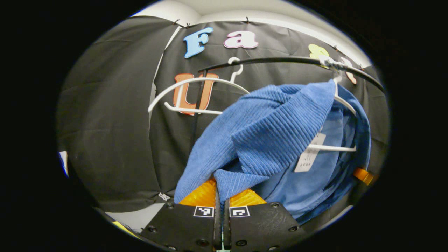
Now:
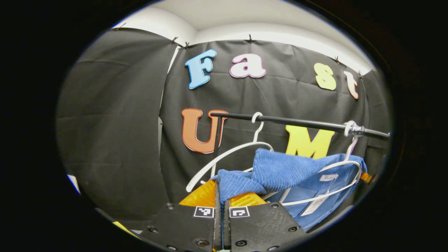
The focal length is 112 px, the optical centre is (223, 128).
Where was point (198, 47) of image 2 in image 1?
[198, 26]
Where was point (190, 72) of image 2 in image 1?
[187, 45]
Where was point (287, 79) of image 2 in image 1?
[279, 52]
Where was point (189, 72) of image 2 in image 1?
[186, 45]
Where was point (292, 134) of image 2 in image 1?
hidden
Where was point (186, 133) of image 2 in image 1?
[177, 96]
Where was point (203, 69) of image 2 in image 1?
[199, 42]
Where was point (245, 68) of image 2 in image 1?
[239, 41]
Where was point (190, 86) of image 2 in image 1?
[185, 56]
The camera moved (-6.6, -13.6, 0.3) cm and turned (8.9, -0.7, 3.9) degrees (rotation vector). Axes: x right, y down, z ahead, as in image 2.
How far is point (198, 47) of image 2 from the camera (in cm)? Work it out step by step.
Match in image 1: (198, 26)
Lens distortion: too large to triangulate
Estimated depth ≈ 63.1 cm
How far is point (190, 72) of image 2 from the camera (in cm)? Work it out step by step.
Match in image 1: (187, 45)
Lens distortion: too large to triangulate
Estimated depth ≈ 64.8 cm
